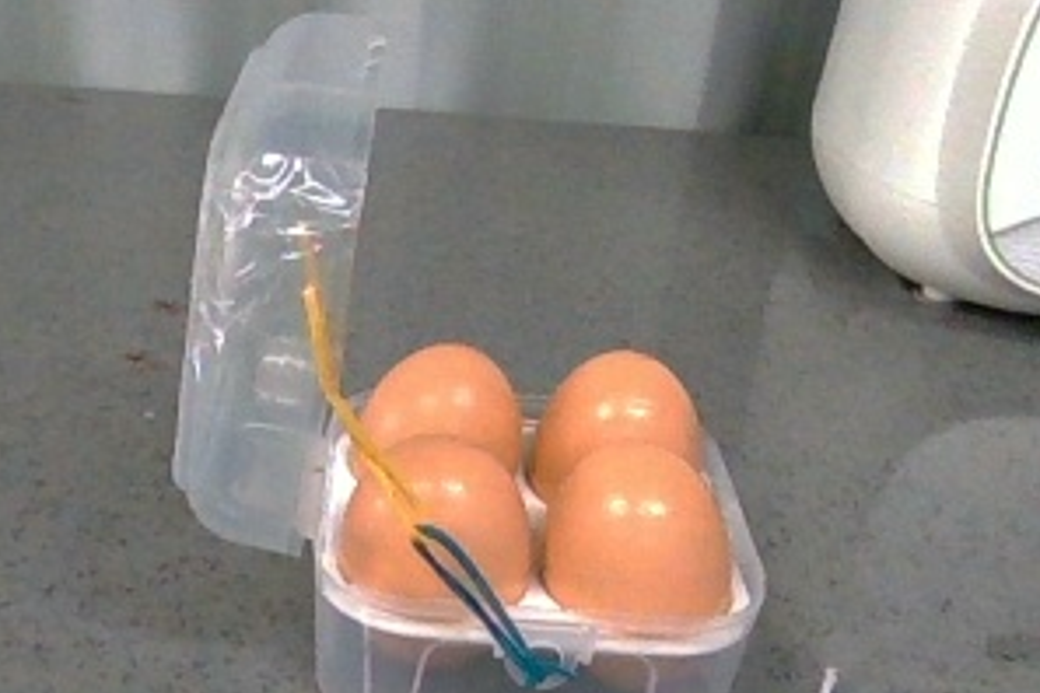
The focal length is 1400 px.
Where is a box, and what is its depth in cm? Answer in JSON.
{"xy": [264, 467], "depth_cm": 30.1}
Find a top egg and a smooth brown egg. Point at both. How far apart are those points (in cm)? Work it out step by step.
Top egg: pixel (442, 390), depth ≈ 33.1 cm
Smooth brown egg: pixel (621, 397), depth ≈ 33.0 cm
Difference across the image ≈ 4.2 cm
Depth difference = 33.1 - 33.0 = 0.1 cm
Straight-line distance = √(difference across the image² + depth difference²) = √(4.2² + 0.1²) = 4.2 cm
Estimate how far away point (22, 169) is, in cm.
64.2
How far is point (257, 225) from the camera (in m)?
0.273
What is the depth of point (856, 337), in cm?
51.6
